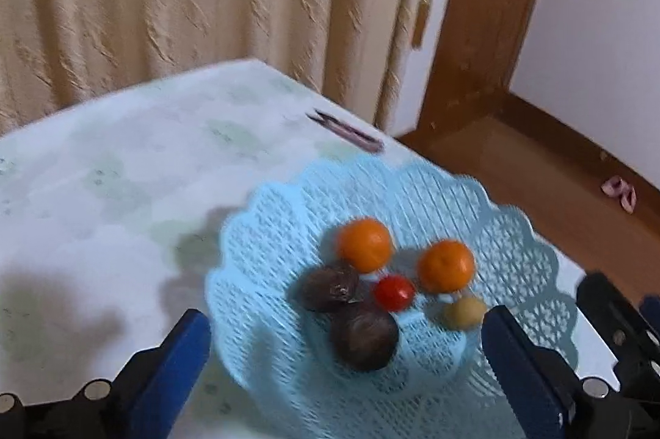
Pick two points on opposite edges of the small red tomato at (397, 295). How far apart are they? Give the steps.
Physical span ≈ 2.6 cm
Edge pixels: (378, 280), (410, 305)
Apparent span = √((410 - 378)² + (305 - 280)²) = 41 px
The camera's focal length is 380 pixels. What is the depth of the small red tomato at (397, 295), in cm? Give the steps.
Depth = focal length · physical span / apparent span = 380 · 2.6 / 41 = 24.1 cm
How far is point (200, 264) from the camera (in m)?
0.25
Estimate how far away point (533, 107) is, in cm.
215.4
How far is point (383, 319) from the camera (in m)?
0.20
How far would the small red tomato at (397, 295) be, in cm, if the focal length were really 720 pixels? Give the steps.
Depth = focal length · physical span / apparent span = 720 · 2.6 / 41 = 45.7 cm
